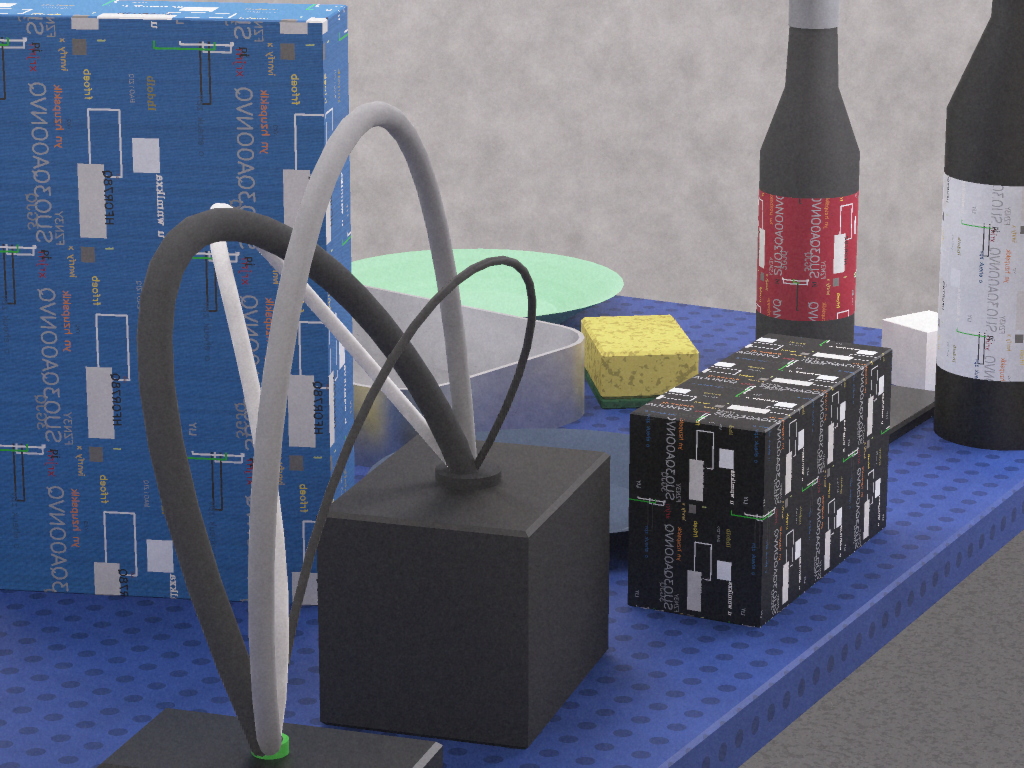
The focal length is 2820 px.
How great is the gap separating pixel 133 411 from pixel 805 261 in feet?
1.701

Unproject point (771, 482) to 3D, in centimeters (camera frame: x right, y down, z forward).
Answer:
(11.9, 4.5, 128.7)

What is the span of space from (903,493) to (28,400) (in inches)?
18.57

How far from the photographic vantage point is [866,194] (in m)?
4.632

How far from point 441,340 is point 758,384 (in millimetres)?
409

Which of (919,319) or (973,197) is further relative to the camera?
(919,319)

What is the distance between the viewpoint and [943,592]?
142.3 centimetres

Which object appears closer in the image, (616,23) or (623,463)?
(623,463)

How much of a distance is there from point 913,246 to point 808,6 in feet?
9.961

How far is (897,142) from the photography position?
15.124 ft

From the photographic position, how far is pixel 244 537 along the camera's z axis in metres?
1.323

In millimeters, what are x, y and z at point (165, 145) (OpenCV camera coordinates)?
(-157, -108, 1278)

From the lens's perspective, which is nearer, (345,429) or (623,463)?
(345,429)

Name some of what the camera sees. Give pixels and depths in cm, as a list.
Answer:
- bottle [809,191]: 167.4 cm
- sponge [636,358]: 164.7 cm

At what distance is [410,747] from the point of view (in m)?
1.012

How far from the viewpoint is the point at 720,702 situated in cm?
121.1

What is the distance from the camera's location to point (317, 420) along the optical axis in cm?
130.2

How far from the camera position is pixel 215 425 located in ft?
4.299
